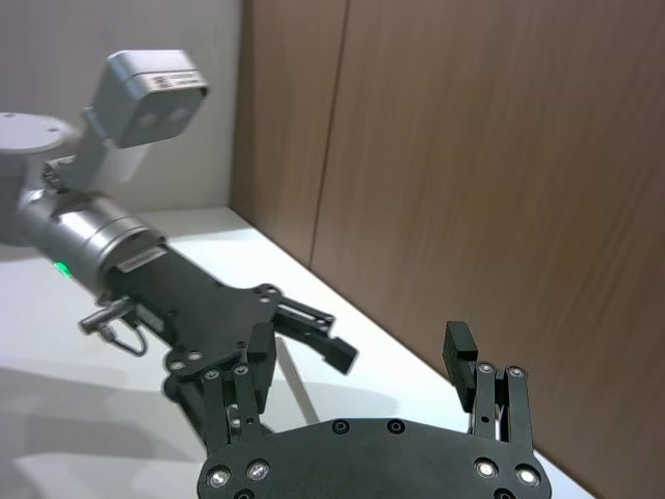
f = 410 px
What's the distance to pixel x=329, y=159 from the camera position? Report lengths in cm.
Approx. 68.2 centimeters.

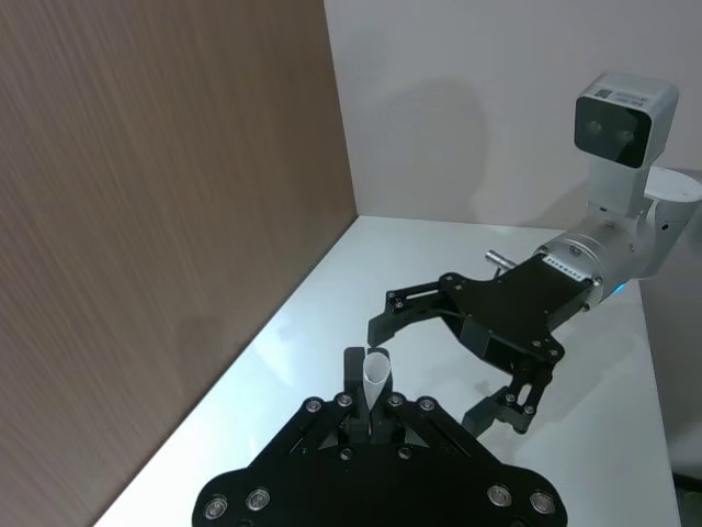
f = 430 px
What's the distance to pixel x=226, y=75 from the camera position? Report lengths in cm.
Approx. 52.0 centimeters.

